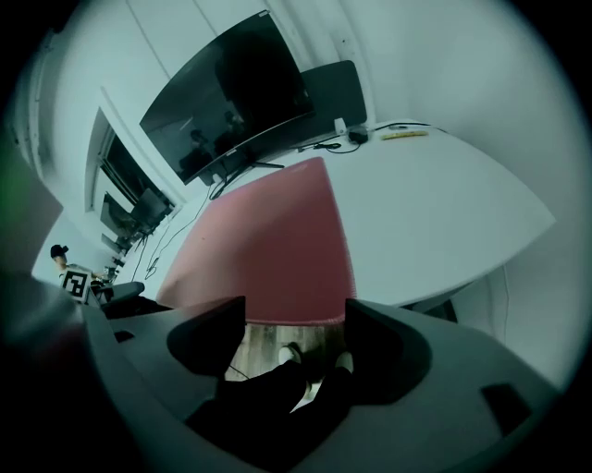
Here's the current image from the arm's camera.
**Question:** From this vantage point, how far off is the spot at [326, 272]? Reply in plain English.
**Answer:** The estimated depth of the spot at [326, 272] from the camera is 6.1 inches.

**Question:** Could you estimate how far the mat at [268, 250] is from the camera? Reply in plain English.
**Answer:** As far as I can tell, the mat at [268, 250] is 8.3 inches from the camera.

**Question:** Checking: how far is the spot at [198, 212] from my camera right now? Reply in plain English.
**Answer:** The distance from the camera to the spot at [198, 212] is 20.3 inches.

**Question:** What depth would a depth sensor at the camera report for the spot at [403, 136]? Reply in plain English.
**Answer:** In camera coordinates, the spot at [403, 136] has a depth of 11.3 inches.

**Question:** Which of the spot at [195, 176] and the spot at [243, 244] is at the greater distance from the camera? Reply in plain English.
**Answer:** Of the pair the spot at [195, 176] and the spot at [243, 244], the one farther out is the spot at [195, 176].

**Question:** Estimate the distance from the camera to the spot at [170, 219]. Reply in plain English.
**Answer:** As far as I can tell, the spot at [170, 219] is 28.1 inches from the camera.

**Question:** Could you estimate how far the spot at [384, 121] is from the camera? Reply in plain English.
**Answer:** The spot at [384, 121] has a depth from the camera of 17.1 inches.

